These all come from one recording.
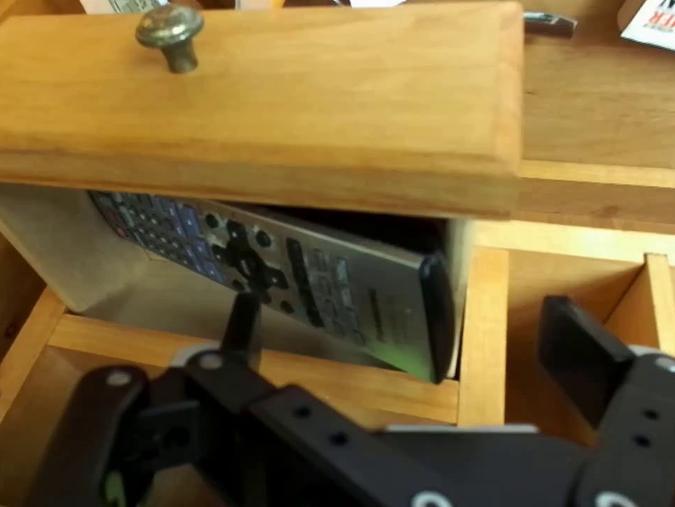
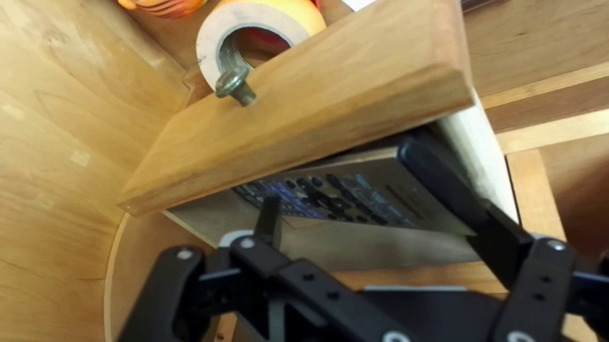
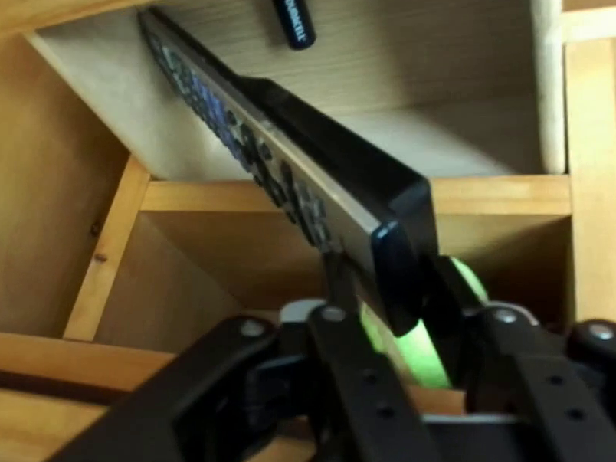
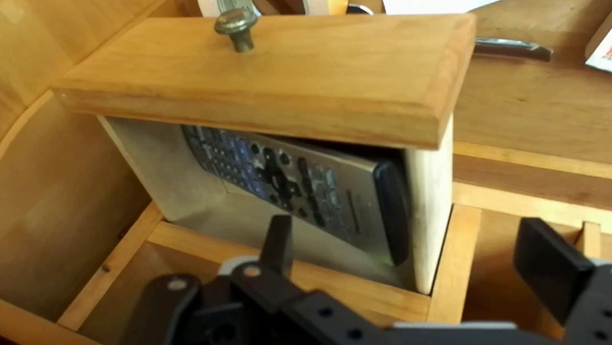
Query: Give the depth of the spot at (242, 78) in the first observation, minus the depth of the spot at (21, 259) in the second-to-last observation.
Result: -7.3 inches
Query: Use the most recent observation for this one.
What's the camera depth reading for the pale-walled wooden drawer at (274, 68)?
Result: 7.4 inches
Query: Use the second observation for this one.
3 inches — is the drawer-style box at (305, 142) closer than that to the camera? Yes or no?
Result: no
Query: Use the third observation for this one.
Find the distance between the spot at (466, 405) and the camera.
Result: 5.5 inches
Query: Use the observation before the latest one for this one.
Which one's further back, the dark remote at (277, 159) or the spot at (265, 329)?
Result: the dark remote at (277, 159)
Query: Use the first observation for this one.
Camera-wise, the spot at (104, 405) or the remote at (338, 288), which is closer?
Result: the spot at (104, 405)
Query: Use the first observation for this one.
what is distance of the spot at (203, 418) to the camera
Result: 4.3 inches
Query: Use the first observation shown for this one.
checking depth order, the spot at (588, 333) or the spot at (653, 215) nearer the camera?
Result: the spot at (588, 333)
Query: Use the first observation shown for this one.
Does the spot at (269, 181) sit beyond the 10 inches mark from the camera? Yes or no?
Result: no
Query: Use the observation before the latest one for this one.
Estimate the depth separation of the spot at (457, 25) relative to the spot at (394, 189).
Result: 3.5 inches
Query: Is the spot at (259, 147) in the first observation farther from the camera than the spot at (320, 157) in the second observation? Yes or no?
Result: no
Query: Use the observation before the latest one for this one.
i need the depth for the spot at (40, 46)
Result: 8.6 inches
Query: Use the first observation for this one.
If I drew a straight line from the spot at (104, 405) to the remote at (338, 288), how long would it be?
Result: 3.1 inches
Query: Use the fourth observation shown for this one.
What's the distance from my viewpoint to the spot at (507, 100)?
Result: 14.9 inches
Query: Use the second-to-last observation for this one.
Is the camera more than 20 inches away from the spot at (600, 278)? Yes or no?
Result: no
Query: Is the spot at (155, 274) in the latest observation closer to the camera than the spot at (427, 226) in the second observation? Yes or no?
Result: no
